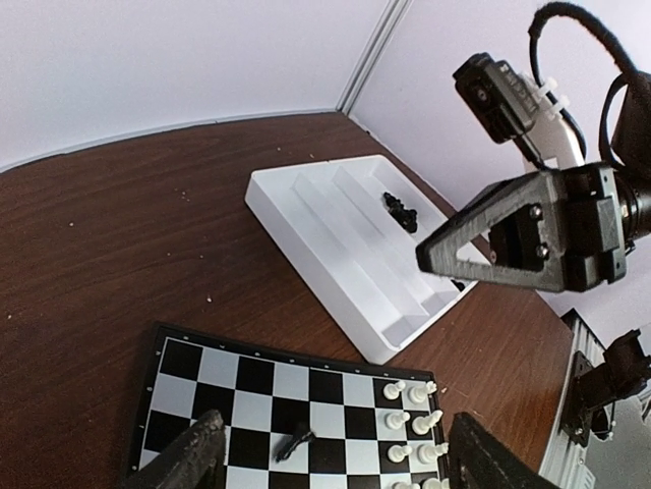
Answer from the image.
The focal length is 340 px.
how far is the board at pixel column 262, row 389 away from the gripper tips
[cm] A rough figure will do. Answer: approx 19 centimeters
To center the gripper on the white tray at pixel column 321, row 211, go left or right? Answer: My answer: left.
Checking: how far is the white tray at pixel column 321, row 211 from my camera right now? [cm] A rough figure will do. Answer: The depth is 47 centimeters.
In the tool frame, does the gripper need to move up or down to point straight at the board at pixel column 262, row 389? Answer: Go down.
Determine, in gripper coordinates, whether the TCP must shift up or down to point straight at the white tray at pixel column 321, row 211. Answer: It's down.
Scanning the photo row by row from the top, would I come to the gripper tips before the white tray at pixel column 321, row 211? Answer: No.
